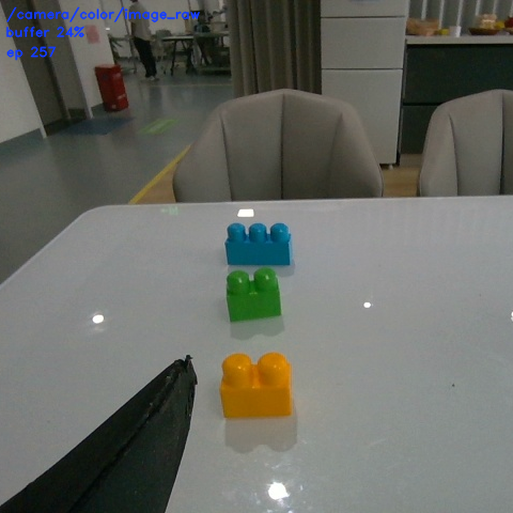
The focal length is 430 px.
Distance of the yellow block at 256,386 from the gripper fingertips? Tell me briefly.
The straight-line distance between the gripper tips and the yellow block at 256,386 is 297 millimeters.
